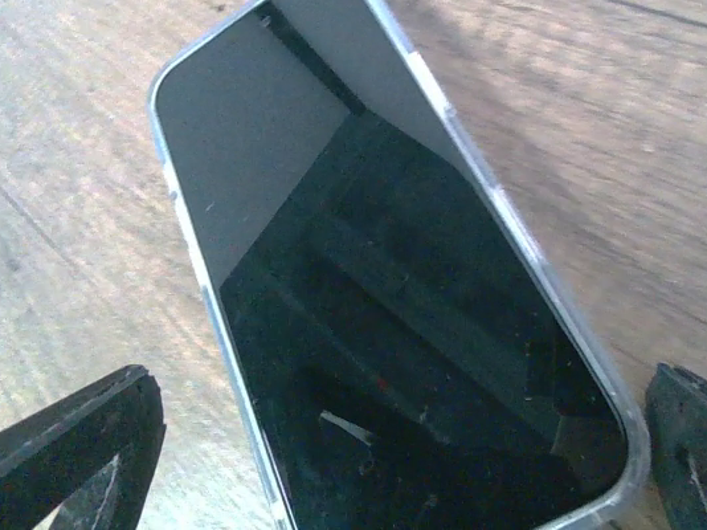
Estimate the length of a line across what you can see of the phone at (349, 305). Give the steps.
Actual span ~ 7.5 cm
Endpoints: (231, 378), (512, 206)
Apparent span = sqrt((512 - 231)**2 + (378 - 206)**2) = 329 px
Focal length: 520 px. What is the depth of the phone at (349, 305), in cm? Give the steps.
Distance from the camera = focal length * actual span / apparent span = 520 * 7.5 / 329 = 11.9 cm
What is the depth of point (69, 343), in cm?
15.3
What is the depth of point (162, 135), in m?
0.147
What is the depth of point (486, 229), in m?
0.111
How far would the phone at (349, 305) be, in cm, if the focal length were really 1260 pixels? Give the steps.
Distance from the camera = focal length * actual span / apparent span = 1260 * 7.5 / 329 = 28.7 cm
